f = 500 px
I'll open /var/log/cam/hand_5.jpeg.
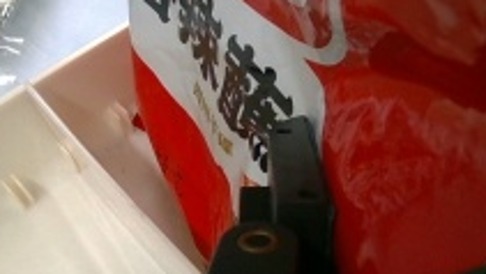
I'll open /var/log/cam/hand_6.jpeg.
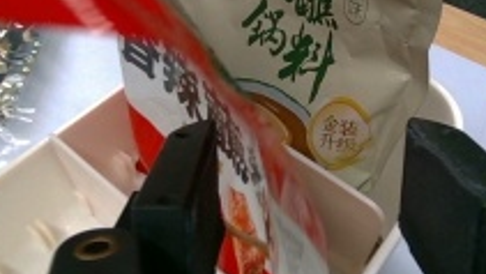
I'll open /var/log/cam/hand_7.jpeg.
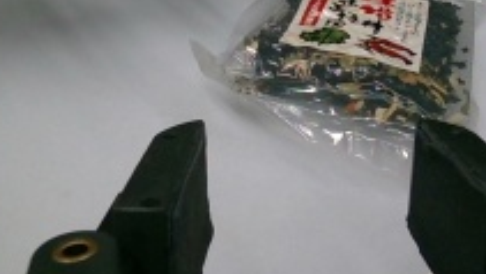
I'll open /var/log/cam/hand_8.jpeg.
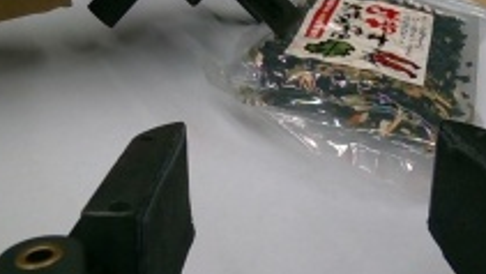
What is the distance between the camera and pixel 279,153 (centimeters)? 31.8 cm
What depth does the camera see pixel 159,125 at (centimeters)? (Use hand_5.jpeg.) 17.5 cm
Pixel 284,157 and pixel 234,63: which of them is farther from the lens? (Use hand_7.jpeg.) pixel 234,63
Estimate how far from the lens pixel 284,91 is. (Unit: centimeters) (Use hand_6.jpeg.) 20.9 cm
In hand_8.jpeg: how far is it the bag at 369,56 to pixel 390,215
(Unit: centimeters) 12.7 cm
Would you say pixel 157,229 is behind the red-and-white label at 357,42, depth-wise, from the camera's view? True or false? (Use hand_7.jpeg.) false
